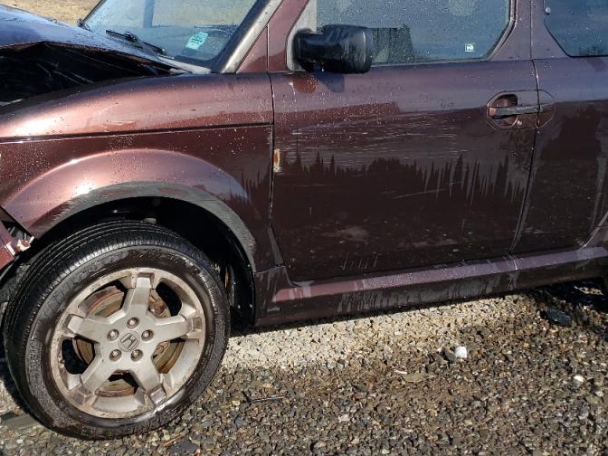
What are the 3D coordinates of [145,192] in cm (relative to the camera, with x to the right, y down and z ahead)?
(-58, -13, 317)

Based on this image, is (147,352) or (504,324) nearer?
(147,352)

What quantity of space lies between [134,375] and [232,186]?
81 cm

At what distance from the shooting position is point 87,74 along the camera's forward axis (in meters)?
3.25

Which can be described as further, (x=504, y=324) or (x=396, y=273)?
(x=504, y=324)

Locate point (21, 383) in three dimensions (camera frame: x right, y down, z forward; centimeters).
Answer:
(-102, 56, 318)

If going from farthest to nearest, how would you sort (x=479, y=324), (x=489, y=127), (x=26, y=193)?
(x=479, y=324), (x=489, y=127), (x=26, y=193)

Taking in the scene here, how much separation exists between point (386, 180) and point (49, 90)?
139 cm

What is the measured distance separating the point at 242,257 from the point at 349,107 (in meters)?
0.73

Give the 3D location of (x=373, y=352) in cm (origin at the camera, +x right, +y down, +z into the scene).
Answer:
(33, 60, 428)

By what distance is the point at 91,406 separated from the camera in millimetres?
3320

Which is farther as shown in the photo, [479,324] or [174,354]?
[479,324]

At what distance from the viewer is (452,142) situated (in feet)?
12.1

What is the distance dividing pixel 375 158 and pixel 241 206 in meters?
0.60

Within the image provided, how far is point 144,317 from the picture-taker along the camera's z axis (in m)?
3.32

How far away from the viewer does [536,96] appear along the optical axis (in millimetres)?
3857

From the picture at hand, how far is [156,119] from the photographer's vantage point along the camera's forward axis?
315 cm

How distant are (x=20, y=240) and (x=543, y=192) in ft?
7.55

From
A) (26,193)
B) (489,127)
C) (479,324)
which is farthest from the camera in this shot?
(479,324)

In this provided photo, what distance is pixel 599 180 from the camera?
417 centimetres

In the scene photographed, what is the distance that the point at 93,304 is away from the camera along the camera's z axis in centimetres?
326

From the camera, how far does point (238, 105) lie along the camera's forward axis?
328 cm

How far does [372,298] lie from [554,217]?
988mm
